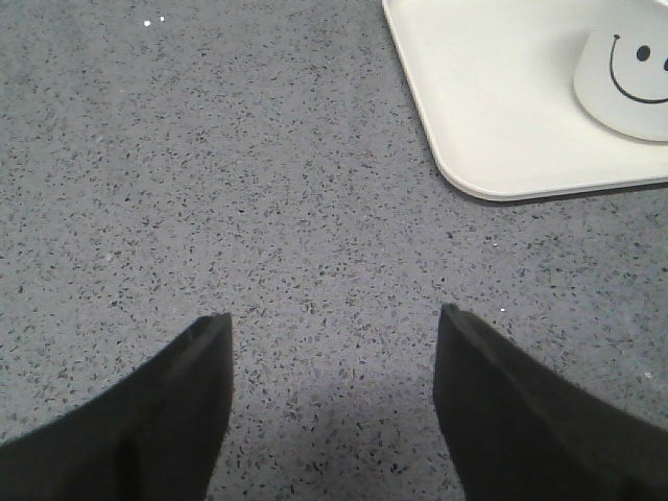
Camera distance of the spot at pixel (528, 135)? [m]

0.319

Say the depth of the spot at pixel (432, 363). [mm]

236

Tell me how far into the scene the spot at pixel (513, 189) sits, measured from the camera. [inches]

11.2

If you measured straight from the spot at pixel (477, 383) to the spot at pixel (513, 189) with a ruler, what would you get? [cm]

20.8

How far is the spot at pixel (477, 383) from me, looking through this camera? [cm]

9.6

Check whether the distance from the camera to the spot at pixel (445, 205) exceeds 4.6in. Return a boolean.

True

